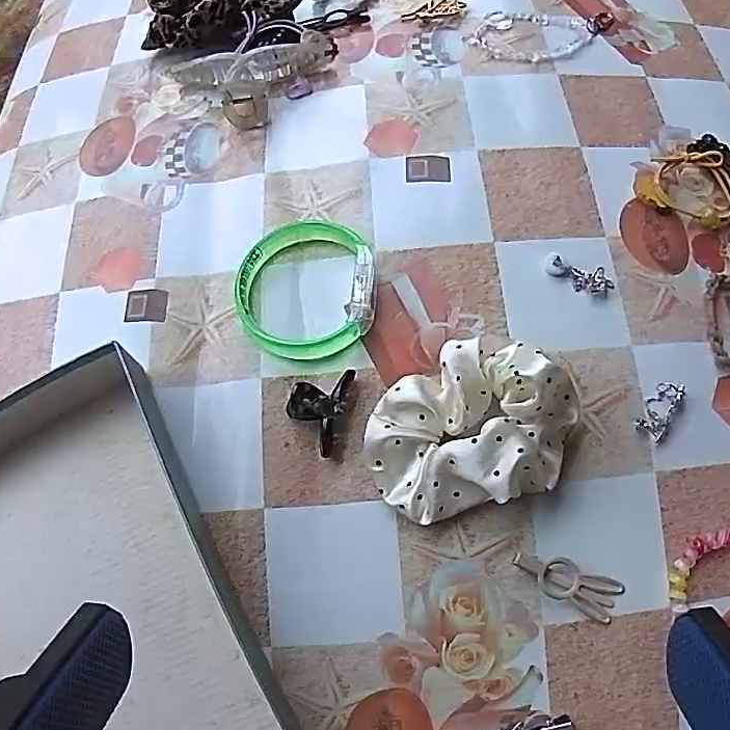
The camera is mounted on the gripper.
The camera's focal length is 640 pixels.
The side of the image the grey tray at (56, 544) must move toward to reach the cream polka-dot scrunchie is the right.
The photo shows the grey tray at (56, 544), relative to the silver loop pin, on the left.
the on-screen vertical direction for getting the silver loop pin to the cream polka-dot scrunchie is up
